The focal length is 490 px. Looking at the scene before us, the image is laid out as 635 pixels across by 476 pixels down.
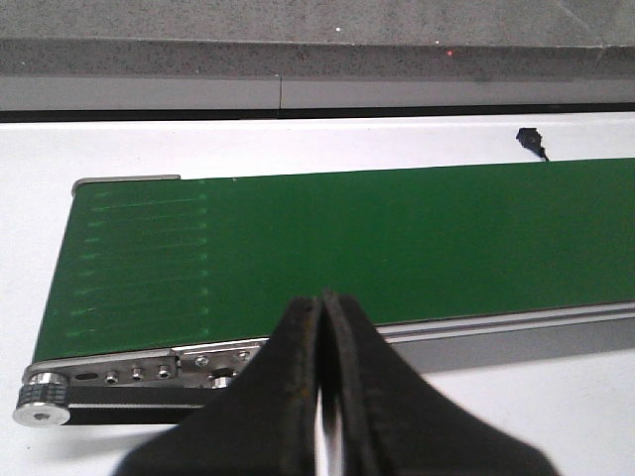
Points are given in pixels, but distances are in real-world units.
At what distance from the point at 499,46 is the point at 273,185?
33.0 cm

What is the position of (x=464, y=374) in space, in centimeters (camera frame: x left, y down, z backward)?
(-11.0, 11.9, -36.9)

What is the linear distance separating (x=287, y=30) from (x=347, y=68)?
77 millimetres

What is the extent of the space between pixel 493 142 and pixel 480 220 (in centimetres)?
23.4

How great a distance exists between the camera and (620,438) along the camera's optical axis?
1.119 ft

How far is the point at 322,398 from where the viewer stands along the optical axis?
108mm

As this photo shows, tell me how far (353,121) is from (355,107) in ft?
0.06

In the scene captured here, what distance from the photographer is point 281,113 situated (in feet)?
1.92

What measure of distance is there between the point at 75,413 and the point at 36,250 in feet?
0.61

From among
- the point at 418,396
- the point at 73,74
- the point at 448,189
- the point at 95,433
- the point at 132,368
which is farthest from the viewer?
the point at 73,74

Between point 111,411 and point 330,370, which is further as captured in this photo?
point 111,411

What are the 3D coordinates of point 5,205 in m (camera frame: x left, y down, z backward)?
(0.282, -0.009, -0.443)

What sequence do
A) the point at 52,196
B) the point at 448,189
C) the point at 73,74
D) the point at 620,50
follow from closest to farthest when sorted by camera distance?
the point at 448,189 < the point at 52,196 < the point at 73,74 < the point at 620,50

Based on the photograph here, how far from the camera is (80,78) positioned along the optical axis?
51.2 centimetres

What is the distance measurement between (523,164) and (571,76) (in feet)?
0.76

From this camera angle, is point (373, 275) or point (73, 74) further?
point (73, 74)

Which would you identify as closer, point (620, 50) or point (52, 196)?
point (52, 196)

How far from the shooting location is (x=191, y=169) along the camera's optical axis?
0.50 metres

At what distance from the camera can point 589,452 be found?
1.091ft

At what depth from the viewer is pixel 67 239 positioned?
338mm

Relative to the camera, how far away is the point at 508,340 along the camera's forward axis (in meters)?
0.39

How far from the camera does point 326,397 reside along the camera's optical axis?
106 mm

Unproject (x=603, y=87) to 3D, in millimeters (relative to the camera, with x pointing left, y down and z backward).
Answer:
(-366, -165, -630)
